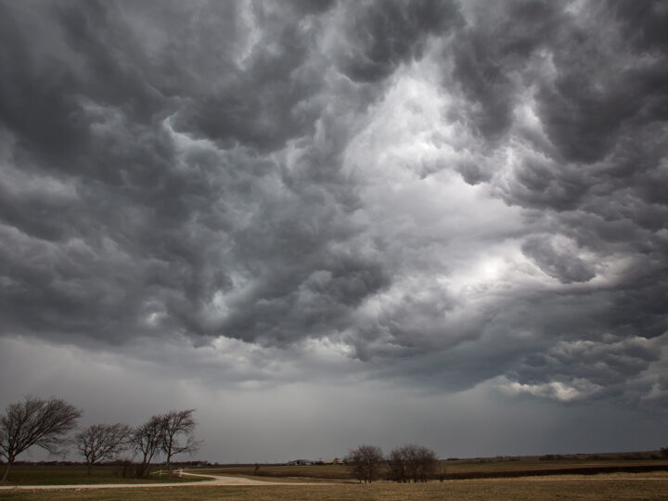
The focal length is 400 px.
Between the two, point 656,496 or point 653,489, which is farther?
point 653,489

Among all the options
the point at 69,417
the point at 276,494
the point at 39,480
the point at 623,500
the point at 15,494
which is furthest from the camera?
the point at 69,417

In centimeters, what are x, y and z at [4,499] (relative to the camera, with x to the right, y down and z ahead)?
(-2298, 1736, 2769)

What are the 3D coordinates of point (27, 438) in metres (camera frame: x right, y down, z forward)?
(-48.79, 29.89, 63.22)

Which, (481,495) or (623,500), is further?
(481,495)

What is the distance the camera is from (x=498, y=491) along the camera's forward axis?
3678cm

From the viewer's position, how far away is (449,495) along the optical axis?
32688 millimetres

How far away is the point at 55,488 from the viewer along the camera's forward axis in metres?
41.2

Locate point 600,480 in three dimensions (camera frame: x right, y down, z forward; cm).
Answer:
(3644, 3137, 5428)

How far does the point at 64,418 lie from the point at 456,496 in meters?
65.8

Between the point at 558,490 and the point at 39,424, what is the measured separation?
73.9 metres

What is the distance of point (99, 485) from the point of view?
49250mm

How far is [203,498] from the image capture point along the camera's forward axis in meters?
32.2

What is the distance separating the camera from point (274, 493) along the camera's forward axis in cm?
3953

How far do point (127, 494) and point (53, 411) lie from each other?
41440 mm

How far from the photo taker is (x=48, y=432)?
65.3 metres

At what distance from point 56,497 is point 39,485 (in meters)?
22.1

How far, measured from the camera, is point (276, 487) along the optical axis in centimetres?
5206

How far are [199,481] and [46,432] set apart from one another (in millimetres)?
26207

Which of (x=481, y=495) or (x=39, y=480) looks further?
(x=39, y=480)

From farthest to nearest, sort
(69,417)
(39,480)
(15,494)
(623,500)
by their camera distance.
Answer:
(69,417) → (39,480) → (15,494) → (623,500)

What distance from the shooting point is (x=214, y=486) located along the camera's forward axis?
5284cm

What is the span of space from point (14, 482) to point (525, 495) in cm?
5962
